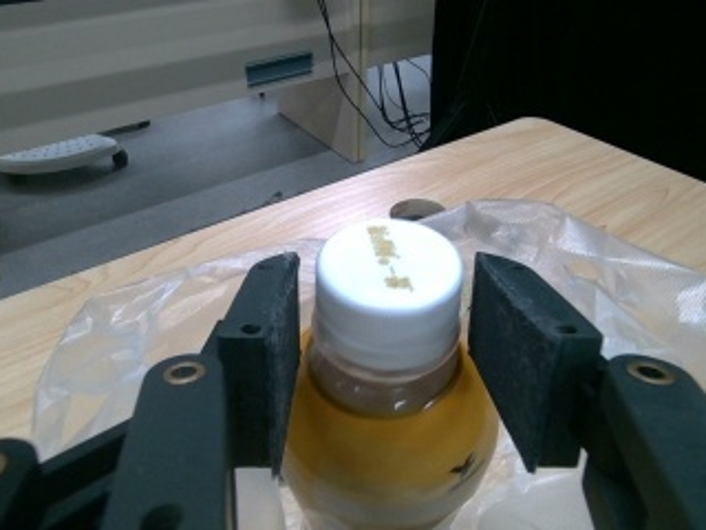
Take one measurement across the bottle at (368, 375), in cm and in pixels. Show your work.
True size ≈ 3.6 cm
Endpoints: (300, 366), (485, 393)
Apparent size = √((485 − 300)² + (393 − 366)²) = 187 px
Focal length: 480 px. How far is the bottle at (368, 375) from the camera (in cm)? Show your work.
Distance = focal length × true size ÷ apparent size = 480 × 3.6 ÷ 187 = 9.2 cm
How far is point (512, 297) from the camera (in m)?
0.085
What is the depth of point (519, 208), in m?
0.248
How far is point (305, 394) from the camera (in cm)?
9.3
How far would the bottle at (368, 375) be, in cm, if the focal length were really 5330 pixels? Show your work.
Distance = focal length × true size ÷ apparent size = 5330 × 3.6 ÷ 187 = 102.6 cm
